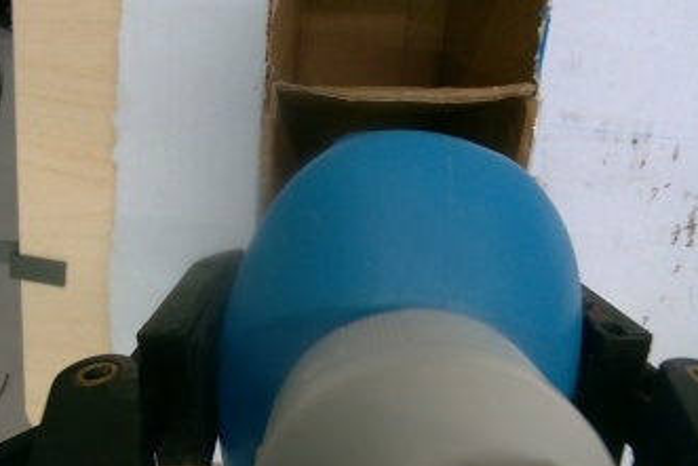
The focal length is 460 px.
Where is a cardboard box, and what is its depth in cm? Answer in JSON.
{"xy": [384, 64], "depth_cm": 31.3}
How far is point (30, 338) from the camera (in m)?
0.386
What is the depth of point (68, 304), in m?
0.378
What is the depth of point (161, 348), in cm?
7.0
